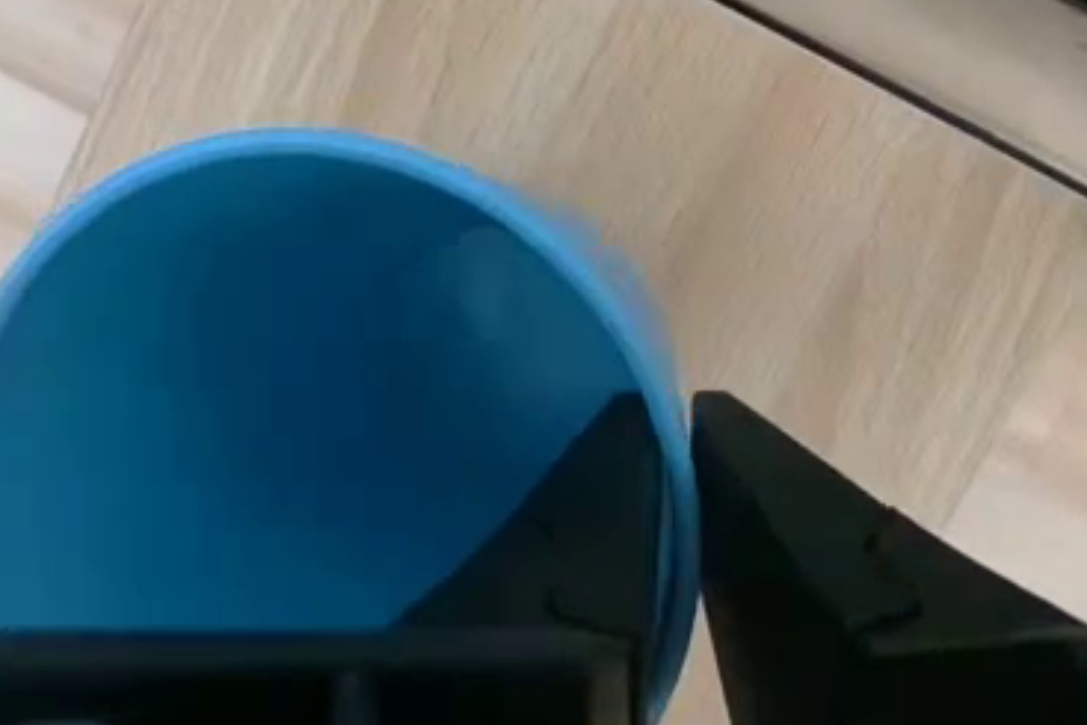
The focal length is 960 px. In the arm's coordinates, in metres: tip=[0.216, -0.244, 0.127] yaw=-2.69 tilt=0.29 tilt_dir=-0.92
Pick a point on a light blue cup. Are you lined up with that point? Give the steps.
Light blue cup: at (309, 341)
Where the gripper would land: (674, 323)
Gap right in the picture ~ -0.057 m
Gap up in the picture ~ 0.004 m
Picture right, in the arm's axes = (cos(yaw), sin(yaw)) = (cos(-2.69), sin(-2.69)) = (-0.900, -0.436)
Picture up, in the arm's axes = (-sin(yaw), cos(yaw)) = (0.436, -0.900)
Move = gap right * picture right + gap up * picture up = -0.057 * (-0.900, -0.436) + 0.004 * (0.436, -0.900) = (0.053, 0.021) m
New position = tip + move = (0.216, -0.244) + (0.053, 0.021) = (0.269, -0.223) m
Distance to move = sqrt(0.053**2 + 0.021**2) = 0.057 m
Lined up (within 0.02 m)? 0.057 >= 0.02, so no
